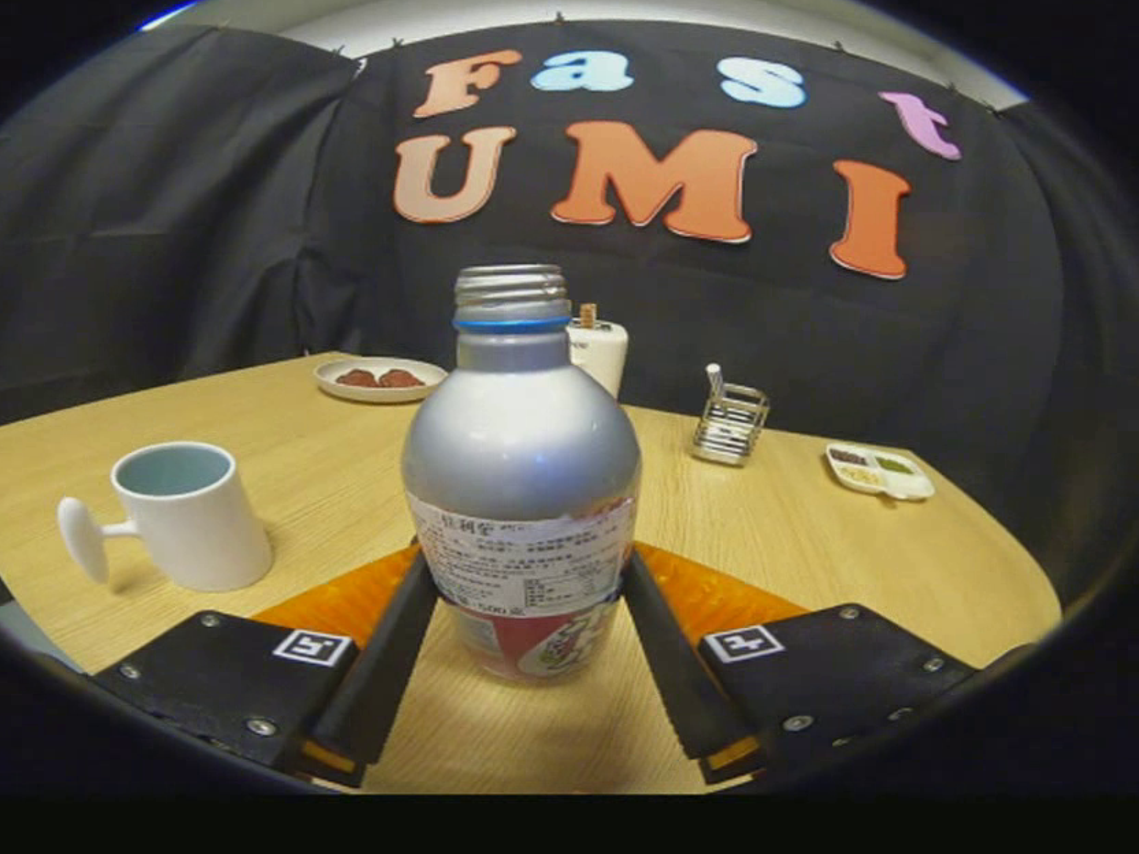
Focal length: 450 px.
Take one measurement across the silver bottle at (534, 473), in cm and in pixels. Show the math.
Real span ≈ 5.9 cm
Opposite edges: (403, 473), (640, 473)
Span in the image = 640 - 403 = 237 px
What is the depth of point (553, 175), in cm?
71.7
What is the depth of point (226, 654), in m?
0.06
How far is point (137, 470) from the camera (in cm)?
17.5
